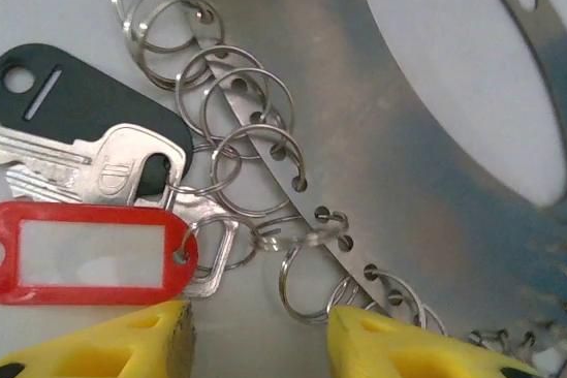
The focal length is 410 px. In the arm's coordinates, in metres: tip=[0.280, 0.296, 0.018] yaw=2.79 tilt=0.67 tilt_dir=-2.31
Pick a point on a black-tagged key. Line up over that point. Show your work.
Black-tagged key: at (82, 100)
Spot straight below the gripper: (254, 318)
Error right in the image ~ -0.042 m
Error up in the image ~ 0.050 m
Image right, in the arm's axes = (cos(yaw), sin(yaw)) = (cos(2.79), sin(2.79)) = (-0.939, 0.344)
Image up, in the arm's axes = (-sin(yaw), cos(yaw)) = (-0.344, -0.939)
Move = error right * image right + error up * image up = -0.042 * (-0.939, 0.344) + 0.050 * (-0.344, -0.939) = (0.022, -0.061) m
Target = tip + move = (0.280, 0.296) + (0.022, -0.061) = (0.302, 0.235) m
Length of the move = sqrt(0.022**2 + (-0.061)**2) = 0.065 m
Lined up to begin with (within 0.02 m)? 0.065 >= 0.02, so no
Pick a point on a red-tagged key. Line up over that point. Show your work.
Red-tagged key: at (71, 258)
Spot straight below the gripper: (254, 318)
Error right in the image ~ -0.042 m
Error up in the image ~ 0.015 m
Image right, in the arm's axes = (cos(yaw), sin(yaw)) = (cos(2.79), sin(2.79)) = (-0.939, 0.344)
Image up, in the arm's axes = (-sin(yaw), cos(yaw)) = (-0.344, -0.939)
Move = error right * image right + error up * image up = -0.042 * (-0.939, 0.344) + 0.015 * (-0.344, -0.939) = (0.034, -0.029) m
Target = tip + move = (0.280, 0.296) + (0.034, -0.029) = (0.314, 0.267) m
Length of the move = sqrt(0.034**2 + (-0.029)**2) = 0.045 m
Lined up to begin with (within 0.02 m)? 0.045 >= 0.02, so no
